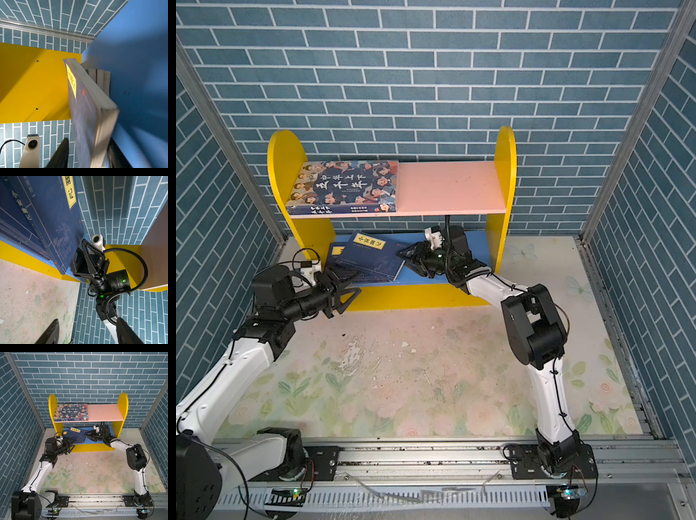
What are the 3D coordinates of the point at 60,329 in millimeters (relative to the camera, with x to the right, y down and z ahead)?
(-137, 391, 543)

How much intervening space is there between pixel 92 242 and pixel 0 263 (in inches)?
9.60

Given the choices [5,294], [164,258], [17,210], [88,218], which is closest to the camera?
[17,210]

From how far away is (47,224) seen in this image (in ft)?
0.441

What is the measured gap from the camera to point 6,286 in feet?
0.853

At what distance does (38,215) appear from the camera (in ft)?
0.394

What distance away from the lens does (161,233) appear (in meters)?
0.260

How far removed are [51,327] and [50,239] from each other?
0.107 meters

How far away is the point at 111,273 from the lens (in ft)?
0.892

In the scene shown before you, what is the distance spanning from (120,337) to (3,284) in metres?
0.301

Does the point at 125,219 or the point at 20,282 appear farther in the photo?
the point at 125,219

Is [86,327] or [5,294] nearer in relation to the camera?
[5,294]

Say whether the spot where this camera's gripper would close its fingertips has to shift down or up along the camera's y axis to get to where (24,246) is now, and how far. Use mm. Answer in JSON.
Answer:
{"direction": "up", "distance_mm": 75}

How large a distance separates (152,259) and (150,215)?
291 mm

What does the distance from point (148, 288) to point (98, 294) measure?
0.580 feet

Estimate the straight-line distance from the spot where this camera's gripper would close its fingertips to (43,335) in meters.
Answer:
0.040

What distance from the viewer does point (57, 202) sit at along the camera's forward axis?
0.143 m

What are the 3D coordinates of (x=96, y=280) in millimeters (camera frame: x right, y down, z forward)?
(32, 51, 241)

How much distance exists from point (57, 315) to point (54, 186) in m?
0.537

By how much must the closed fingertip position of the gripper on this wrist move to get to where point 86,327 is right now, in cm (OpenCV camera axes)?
(1.9, 46.7, 66.0)

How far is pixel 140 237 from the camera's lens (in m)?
0.630

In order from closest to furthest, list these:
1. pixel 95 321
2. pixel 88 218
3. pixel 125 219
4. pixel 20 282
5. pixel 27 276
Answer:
pixel 20 282
pixel 27 276
pixel 125 219
pixel 88 218
pixel 95 321

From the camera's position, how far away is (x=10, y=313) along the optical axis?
26.7 centimetres

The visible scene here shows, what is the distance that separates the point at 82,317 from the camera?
786 millimetres

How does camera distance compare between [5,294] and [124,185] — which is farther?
[124,185]

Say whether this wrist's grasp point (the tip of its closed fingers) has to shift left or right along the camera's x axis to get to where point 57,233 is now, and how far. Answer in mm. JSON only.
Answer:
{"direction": "left", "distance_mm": 44}

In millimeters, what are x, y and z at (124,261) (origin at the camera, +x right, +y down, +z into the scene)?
(195, 9, 441)
